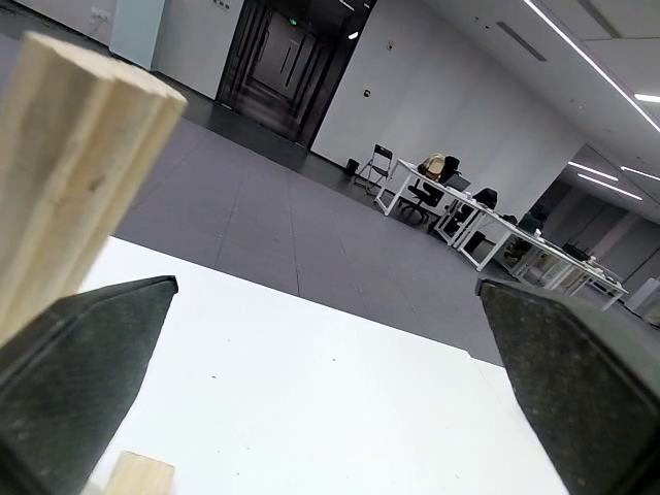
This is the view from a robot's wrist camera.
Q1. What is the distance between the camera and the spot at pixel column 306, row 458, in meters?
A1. Around 0.270 m

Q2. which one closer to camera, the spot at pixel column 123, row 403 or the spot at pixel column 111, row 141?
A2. The spot at pixel column 123, row 403

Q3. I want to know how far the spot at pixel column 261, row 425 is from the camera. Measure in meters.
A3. Around 0.275 m

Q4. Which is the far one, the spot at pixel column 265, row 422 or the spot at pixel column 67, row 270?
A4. The spot at pixel column 265, row 422

